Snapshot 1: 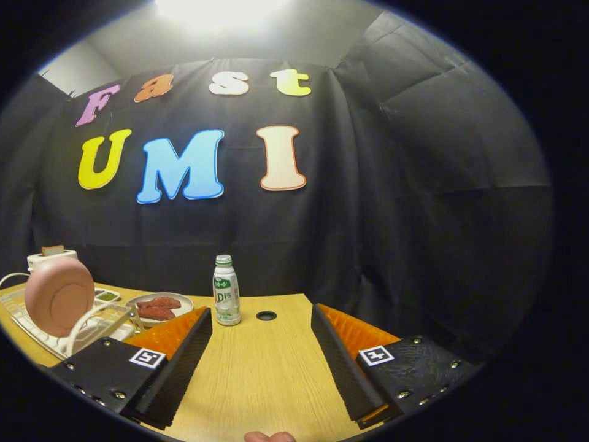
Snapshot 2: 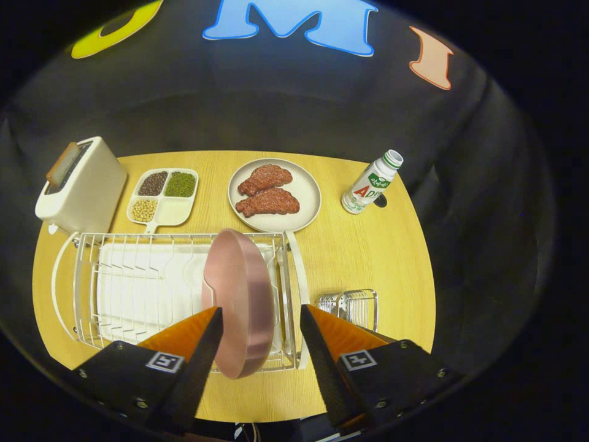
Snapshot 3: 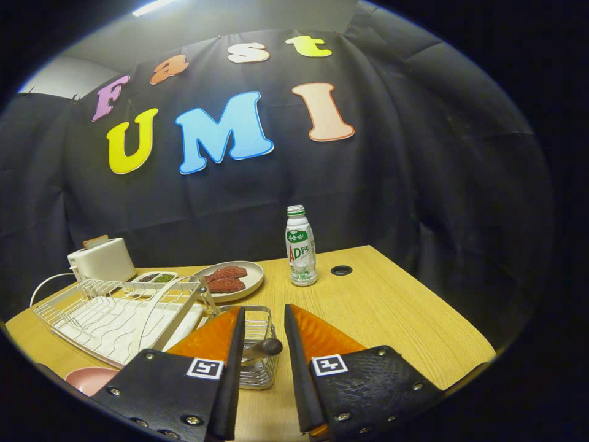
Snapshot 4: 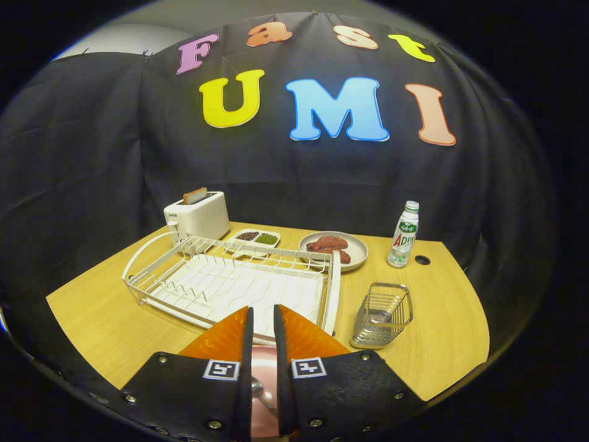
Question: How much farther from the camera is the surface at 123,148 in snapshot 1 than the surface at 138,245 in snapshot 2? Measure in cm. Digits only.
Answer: 24.5

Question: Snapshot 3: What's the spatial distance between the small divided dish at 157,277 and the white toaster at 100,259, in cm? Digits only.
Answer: 19.9

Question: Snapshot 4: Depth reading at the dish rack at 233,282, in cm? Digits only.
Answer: 42.5

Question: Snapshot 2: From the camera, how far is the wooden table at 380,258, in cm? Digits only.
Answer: 43.5

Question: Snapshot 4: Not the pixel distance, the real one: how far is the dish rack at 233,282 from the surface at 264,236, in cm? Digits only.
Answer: 26.4

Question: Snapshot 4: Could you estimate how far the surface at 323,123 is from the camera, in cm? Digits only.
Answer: 62.5

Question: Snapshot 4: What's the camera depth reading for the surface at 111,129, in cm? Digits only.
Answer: 53.6

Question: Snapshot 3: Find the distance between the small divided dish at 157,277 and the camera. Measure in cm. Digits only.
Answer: 49.1

